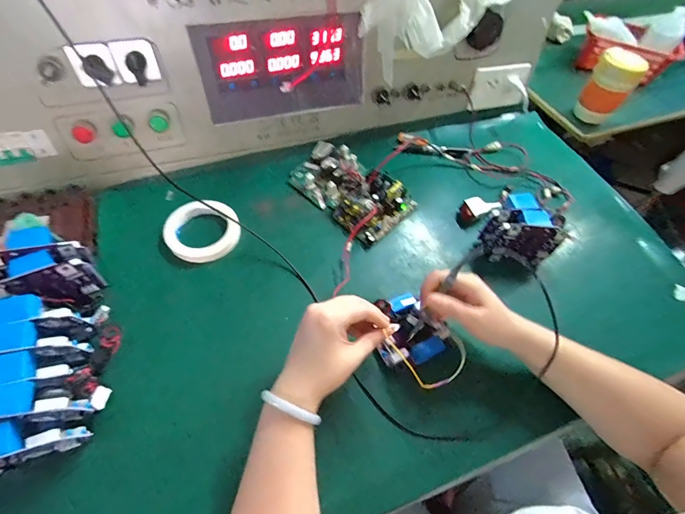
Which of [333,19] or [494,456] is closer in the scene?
[494,456]

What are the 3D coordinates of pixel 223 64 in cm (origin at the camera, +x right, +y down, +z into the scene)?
(-17.3, -28.0, 50.6)

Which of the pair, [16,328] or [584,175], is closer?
[16,328]

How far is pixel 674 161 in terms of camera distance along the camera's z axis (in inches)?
36.10

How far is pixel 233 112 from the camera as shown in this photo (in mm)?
546

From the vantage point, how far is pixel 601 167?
1.339 meters

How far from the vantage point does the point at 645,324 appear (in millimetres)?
535

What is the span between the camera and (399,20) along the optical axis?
1.759 ft

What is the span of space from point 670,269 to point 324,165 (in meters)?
0.601

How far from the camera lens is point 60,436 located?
0.326 metres

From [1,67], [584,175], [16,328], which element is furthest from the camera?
[584,175]

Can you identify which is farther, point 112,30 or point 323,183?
point 323,183

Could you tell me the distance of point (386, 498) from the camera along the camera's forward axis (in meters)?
0.379

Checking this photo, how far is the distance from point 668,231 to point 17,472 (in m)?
2.574

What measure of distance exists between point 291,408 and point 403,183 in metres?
0.394

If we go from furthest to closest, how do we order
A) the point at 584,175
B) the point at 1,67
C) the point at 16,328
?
1. the point at 584,175
2. the point at 1,67
3. the point at 16,328

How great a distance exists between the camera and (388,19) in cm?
53.8

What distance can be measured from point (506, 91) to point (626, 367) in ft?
1.743

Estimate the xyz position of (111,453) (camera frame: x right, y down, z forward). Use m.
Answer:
(-0.242, 0.205, 0.365)

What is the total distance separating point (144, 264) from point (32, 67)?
0.275 metres

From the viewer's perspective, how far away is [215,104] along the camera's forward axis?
0.531 meters

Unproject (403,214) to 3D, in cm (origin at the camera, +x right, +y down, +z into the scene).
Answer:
(10.0, -7.0, 57.1)

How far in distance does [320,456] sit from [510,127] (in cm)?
74.1
